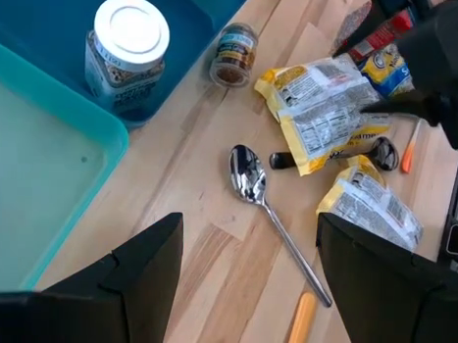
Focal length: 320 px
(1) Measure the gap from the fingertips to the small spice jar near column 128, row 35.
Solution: 14.5cm
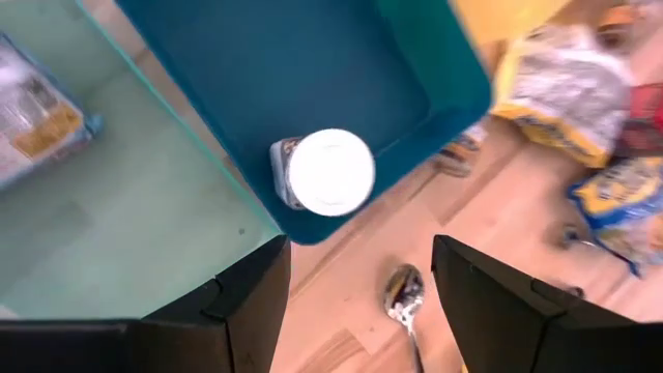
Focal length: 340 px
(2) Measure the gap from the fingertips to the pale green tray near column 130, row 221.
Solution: 21.1cm
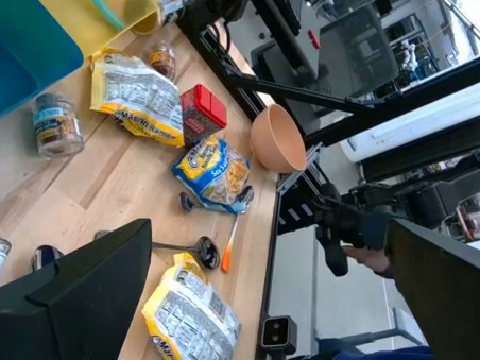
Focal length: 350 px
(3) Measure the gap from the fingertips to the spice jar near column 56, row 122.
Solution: 29.1cm
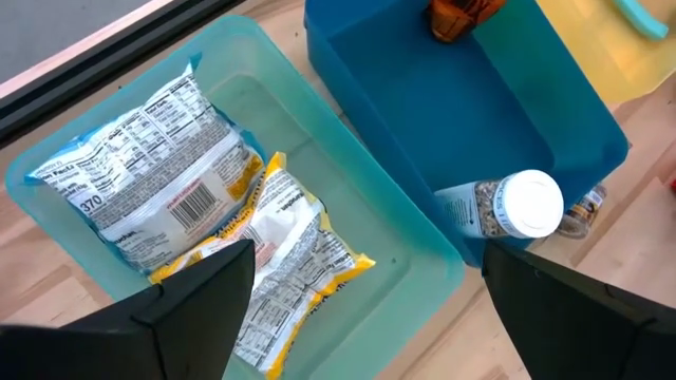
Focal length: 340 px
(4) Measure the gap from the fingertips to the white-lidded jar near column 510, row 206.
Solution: 14.5cm
